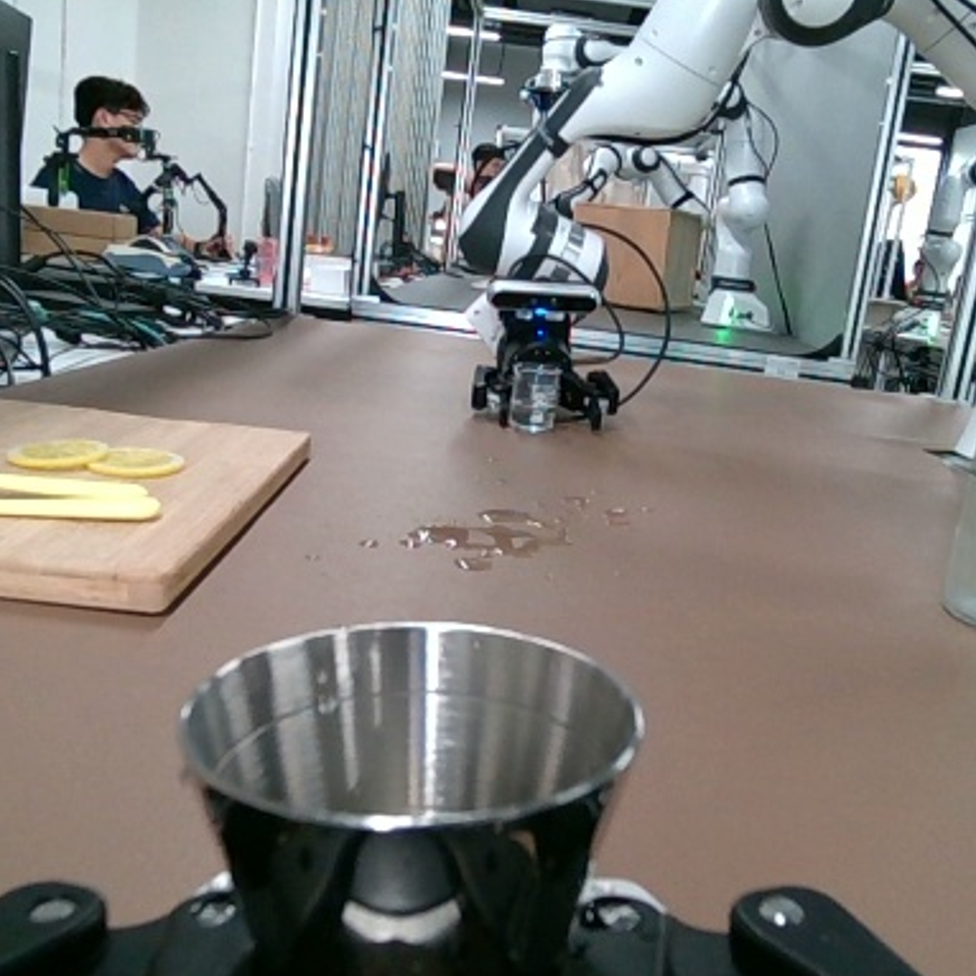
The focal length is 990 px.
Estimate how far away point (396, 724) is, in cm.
13.4
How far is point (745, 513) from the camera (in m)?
0.76
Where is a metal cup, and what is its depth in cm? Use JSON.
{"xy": [403, 778], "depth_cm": 13.4}
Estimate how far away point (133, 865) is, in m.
0.27
